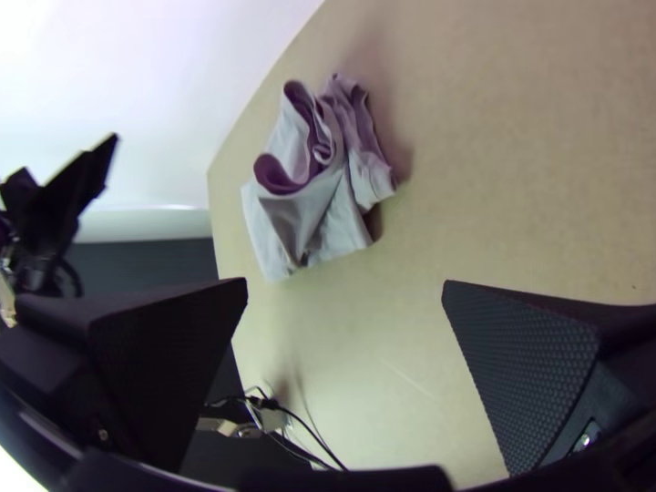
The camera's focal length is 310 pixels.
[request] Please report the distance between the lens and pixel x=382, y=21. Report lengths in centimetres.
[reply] It's roughly 29.0 cm from the lens.
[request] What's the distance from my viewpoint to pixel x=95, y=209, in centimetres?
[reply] It's about 101.6 cm away.
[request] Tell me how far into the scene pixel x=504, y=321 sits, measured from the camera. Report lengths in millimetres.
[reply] Estimated at 70 mm.
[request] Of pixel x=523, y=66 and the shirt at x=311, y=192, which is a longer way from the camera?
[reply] The shirt at x=311, y=192, I'd say.
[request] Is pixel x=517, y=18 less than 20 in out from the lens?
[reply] Yes.
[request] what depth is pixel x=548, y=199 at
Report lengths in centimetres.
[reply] It's about 18.6 cm away.
